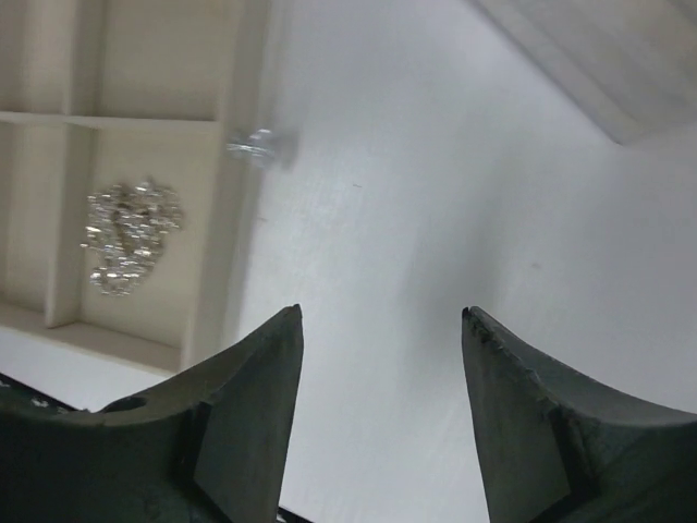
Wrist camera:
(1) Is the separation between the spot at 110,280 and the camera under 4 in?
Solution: no
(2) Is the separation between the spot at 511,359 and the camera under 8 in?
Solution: yes
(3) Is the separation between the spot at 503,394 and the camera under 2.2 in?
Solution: no
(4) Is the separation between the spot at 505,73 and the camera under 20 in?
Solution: yes
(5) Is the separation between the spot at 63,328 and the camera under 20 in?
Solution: yes
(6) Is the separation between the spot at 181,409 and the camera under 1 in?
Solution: no
